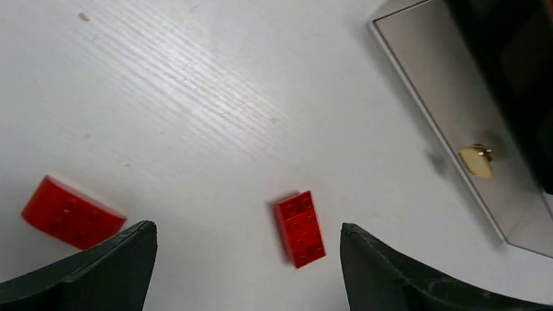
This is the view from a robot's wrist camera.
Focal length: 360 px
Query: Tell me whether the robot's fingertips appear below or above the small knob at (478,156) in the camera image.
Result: below
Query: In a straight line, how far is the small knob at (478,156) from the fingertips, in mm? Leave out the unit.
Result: 285
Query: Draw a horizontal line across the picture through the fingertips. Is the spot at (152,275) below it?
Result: yes
